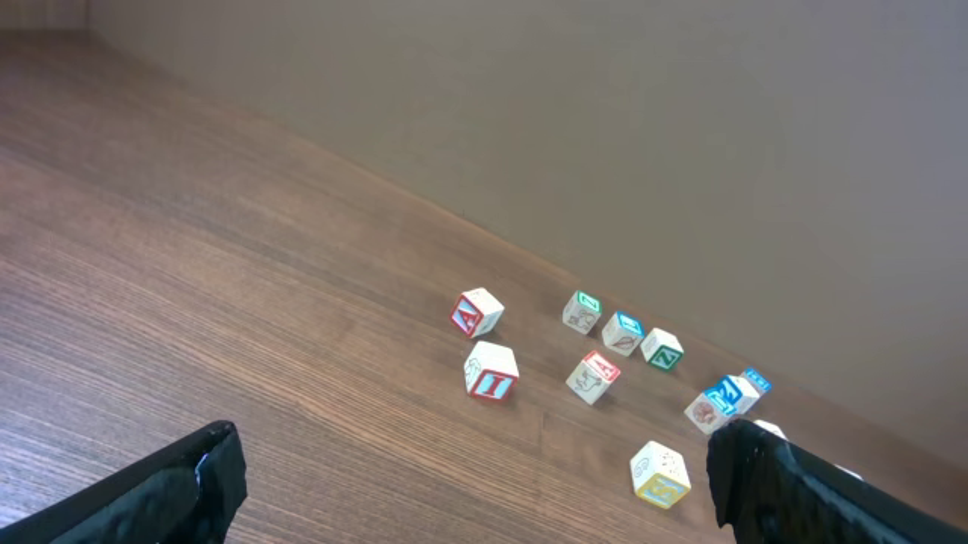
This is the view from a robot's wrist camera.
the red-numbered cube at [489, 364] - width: 4 centimeters
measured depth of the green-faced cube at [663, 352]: 53 centimeters
